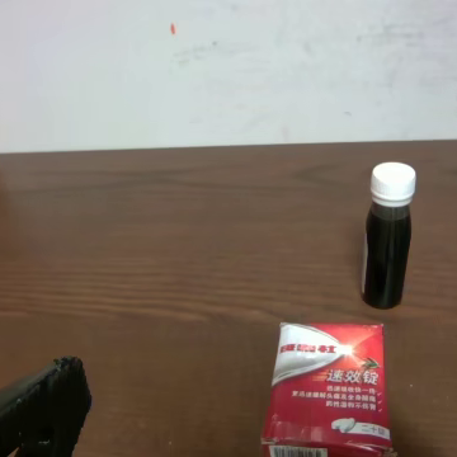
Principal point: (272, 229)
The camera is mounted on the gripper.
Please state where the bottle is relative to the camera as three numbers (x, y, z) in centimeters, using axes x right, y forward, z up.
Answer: (8.3, 29.6, -0.8)
